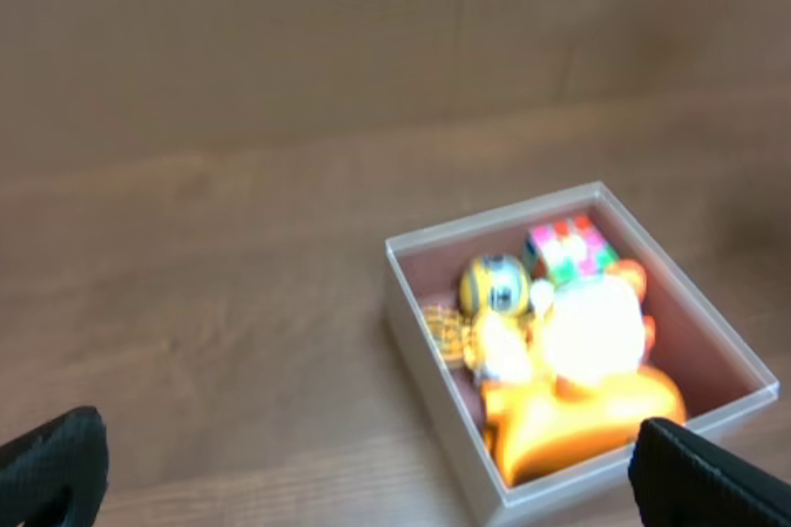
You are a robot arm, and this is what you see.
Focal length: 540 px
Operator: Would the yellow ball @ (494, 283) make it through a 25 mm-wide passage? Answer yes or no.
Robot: no
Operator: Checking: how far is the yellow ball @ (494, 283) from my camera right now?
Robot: I'd estimate 42.7 cm.
